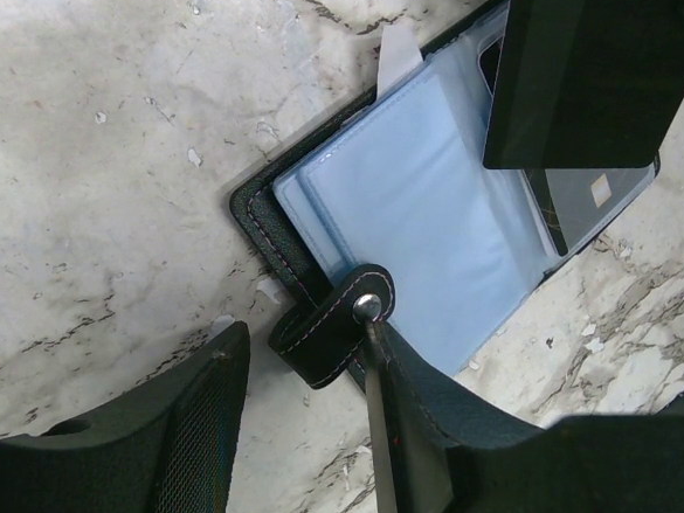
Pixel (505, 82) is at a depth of 0.148 meters.
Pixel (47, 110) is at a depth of 0.114 meters.
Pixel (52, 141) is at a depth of 0.116 meters.
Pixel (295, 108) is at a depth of 0.141 meters.
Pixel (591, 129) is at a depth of 0.156 meters.
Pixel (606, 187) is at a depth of 0.194 meters.
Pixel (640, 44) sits 0.138 meters from the camera.
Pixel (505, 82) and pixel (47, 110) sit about 0.120 meters from each other.
